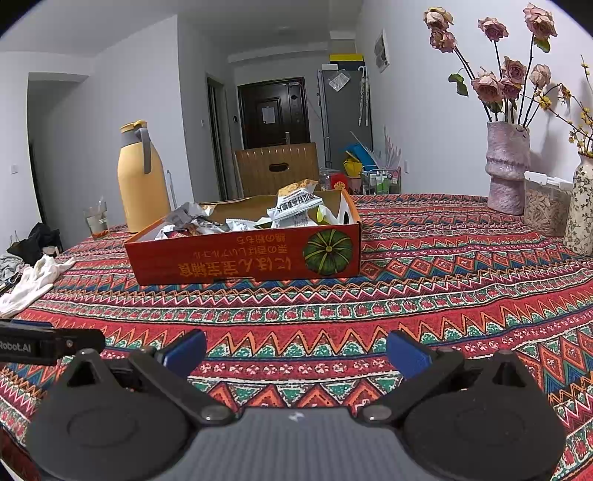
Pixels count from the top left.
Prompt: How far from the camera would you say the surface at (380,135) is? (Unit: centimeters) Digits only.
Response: 242.5

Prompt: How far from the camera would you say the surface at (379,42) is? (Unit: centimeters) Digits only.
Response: 167.6

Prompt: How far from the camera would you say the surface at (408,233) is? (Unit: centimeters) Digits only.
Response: 46.3

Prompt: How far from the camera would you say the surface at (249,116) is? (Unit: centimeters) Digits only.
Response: 434.6

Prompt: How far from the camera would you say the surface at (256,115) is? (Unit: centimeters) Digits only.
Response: 432.9

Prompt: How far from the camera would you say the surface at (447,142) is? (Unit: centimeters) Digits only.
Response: 110.3

